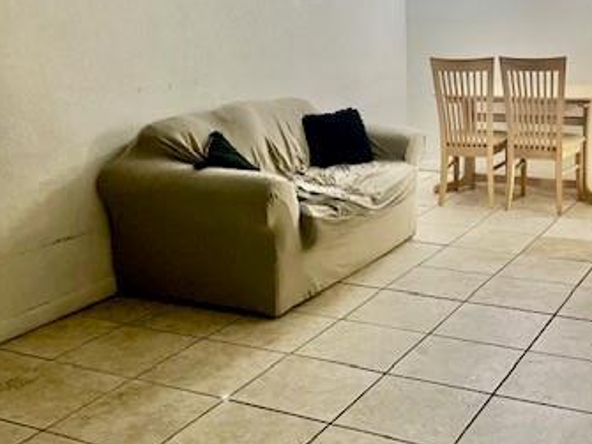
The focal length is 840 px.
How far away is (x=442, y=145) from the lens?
530 cm

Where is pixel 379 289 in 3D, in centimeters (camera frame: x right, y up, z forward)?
(38, -30, 383)

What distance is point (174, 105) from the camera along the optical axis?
4087 mm

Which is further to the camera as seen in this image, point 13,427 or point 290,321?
point 290,321

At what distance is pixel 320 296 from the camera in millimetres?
3771

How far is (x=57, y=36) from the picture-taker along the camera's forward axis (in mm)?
3456

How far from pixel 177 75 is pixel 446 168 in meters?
2.03

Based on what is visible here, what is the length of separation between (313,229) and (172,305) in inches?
28.4

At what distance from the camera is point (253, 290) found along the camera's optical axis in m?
3.50

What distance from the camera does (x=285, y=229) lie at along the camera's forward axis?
3436mm

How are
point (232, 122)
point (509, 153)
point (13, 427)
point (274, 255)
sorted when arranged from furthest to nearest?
point (509, 153)
point (232, 122)
point (274, 255)
point (13, 427)

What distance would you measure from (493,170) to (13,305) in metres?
3.14

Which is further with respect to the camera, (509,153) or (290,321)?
(509,153)

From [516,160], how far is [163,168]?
8.37 ft

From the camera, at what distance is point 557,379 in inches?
112

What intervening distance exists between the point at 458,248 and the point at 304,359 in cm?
157

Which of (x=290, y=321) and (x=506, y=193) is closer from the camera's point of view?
(x=290, y=321)

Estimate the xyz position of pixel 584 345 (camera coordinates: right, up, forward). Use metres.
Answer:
(1.08, -0.46, 3.10)

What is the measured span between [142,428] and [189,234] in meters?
1.07

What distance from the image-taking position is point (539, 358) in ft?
9.88

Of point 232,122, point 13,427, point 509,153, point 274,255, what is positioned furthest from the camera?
point 509,153

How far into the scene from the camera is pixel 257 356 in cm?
317

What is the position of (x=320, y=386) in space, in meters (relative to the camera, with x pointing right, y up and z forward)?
(0.09, -0.55, 2.89)
